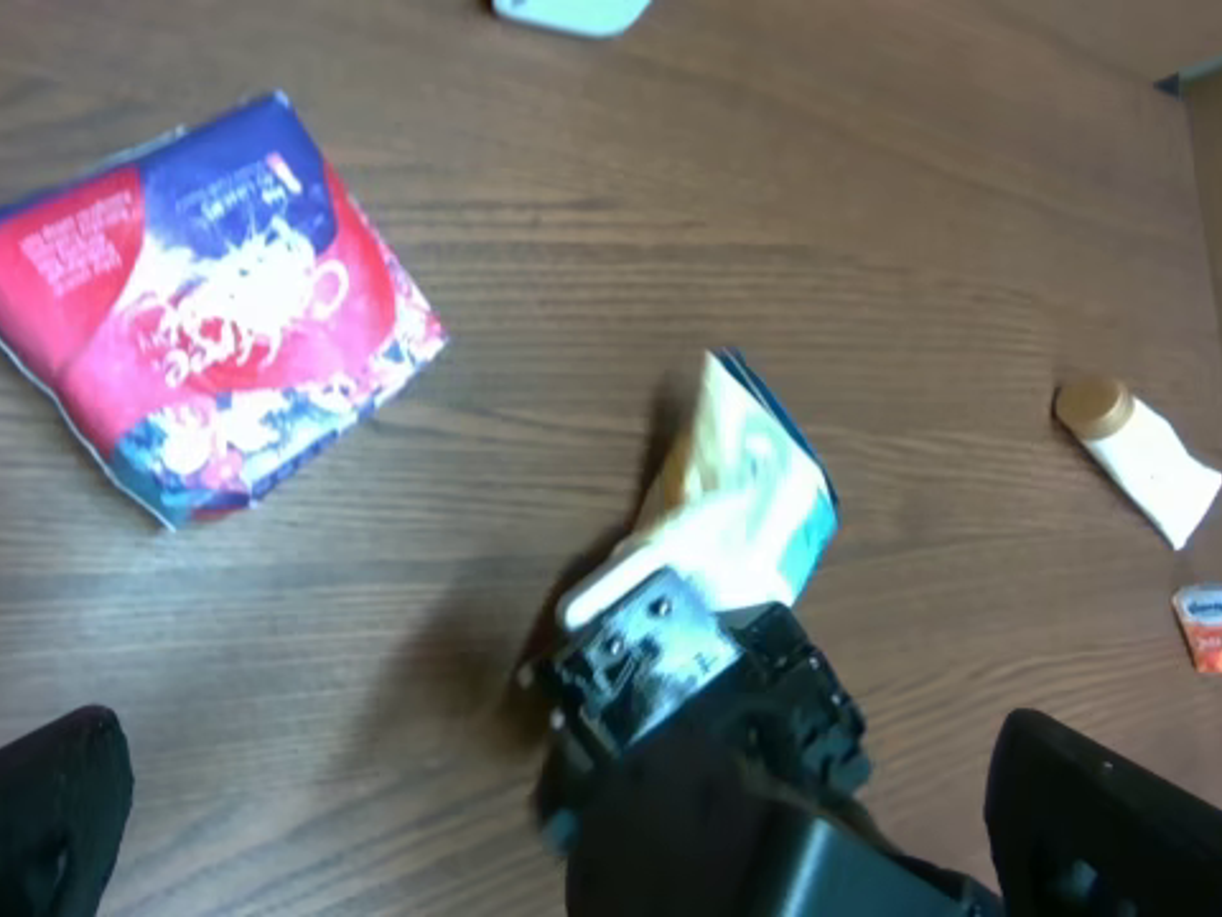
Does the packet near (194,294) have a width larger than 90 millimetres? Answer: yes
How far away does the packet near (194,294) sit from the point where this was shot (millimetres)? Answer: The camera is 282 millimetres from the packet near (194,294).
